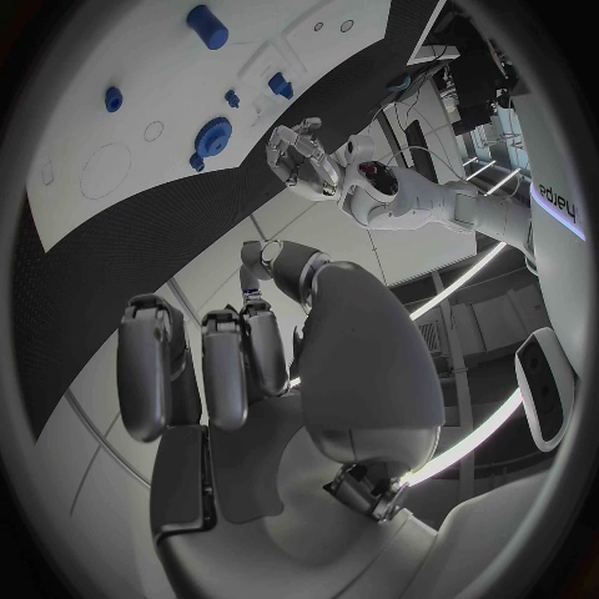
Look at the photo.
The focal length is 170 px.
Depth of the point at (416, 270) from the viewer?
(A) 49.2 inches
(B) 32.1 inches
(A)
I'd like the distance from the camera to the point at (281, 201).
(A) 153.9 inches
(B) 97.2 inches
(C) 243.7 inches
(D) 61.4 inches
(D)
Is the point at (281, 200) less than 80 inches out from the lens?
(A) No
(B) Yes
(B)
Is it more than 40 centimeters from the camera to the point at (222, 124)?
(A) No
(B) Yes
(A)
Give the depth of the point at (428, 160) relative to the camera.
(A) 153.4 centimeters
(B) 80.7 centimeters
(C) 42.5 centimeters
(C)
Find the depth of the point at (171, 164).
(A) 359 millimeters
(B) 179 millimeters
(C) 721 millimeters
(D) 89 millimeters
(B)
